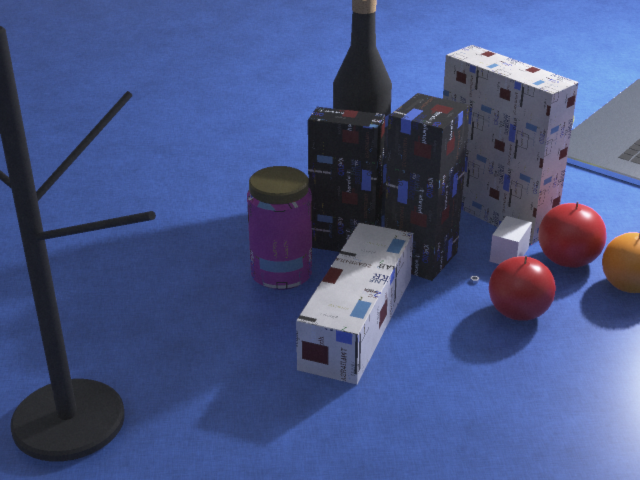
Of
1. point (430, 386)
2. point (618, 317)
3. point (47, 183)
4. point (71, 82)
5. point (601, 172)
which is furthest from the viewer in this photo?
point (71, 82)

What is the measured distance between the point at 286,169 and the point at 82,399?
359 mm

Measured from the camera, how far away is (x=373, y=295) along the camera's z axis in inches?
41.67

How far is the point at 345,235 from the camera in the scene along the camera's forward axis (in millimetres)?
1239

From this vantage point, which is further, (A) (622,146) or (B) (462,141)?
(A) (622,146)

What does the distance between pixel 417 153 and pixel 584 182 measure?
39.5cm

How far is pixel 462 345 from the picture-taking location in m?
1.094

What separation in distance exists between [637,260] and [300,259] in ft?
1.300

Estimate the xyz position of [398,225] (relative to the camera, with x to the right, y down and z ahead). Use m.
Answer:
(0.096, -0.018, 1.186)

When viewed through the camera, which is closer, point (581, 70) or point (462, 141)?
point (462, 141)

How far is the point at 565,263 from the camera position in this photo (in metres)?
1.200

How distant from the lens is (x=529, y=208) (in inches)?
49.13

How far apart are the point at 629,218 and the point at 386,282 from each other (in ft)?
1.415

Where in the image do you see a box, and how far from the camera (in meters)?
(354, 303), 1.046 meters

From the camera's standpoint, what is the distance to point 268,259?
1157mm

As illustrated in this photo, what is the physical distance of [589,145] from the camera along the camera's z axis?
4.854 feet

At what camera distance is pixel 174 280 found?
1.204m

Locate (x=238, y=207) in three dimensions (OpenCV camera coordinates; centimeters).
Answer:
(-11.4, -4.5, 135.2)

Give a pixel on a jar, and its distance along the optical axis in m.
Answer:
(280, 227), 1.130 m
